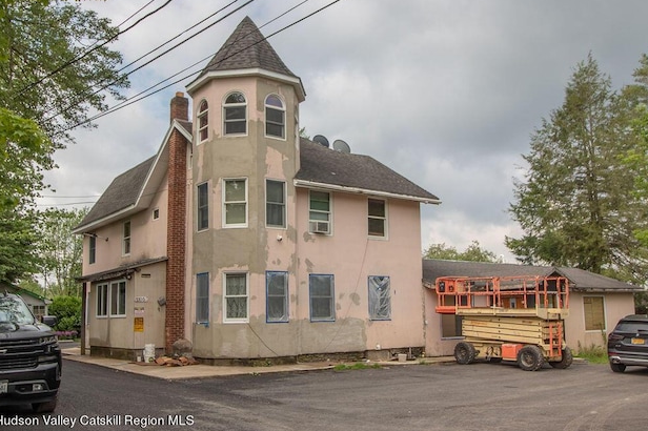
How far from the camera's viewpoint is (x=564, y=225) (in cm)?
3689

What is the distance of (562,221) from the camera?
36.9 metres

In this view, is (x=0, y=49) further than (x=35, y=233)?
No

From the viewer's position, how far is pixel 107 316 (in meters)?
22.0

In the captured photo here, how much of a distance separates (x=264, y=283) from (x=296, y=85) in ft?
22.7

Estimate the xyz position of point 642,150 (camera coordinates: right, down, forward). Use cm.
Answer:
(1297, -264, 2356)

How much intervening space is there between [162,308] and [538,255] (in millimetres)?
27380

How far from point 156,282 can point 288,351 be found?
5410 mm

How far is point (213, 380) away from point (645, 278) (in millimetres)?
28980

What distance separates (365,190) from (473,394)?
955 cm

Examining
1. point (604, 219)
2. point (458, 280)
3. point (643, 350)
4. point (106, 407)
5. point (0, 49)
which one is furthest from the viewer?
point (604, 219)

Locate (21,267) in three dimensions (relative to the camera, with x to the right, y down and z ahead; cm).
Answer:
(-1579, 272, 3033)

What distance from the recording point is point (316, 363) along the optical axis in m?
19.1

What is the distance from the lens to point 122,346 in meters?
20.6

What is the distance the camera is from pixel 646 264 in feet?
112

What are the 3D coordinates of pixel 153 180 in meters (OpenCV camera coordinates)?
(-6.48, -1.34, 22.01)

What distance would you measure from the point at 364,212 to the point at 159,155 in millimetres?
7891

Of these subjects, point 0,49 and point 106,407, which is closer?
point 0,49

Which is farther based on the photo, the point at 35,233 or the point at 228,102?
the point at 35,233

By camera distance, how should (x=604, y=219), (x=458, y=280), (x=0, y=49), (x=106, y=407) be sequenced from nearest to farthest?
1. (x=0, y=49)
2. (x=106, y=407)
3. (x=458, y=280)
4. (x=604, y=219)

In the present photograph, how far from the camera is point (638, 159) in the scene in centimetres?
2166

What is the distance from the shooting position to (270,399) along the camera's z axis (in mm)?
11882

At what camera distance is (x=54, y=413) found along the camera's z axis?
9988 millimetres
